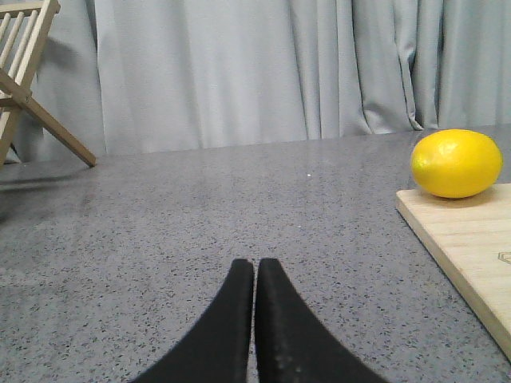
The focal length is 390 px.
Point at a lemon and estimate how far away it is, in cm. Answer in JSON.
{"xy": [455, 163], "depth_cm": 33.8}
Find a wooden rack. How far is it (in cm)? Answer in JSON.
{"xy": [28, 73], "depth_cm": 53.2}
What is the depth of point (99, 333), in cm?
26.9
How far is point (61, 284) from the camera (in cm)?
33.2
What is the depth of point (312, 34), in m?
0.674
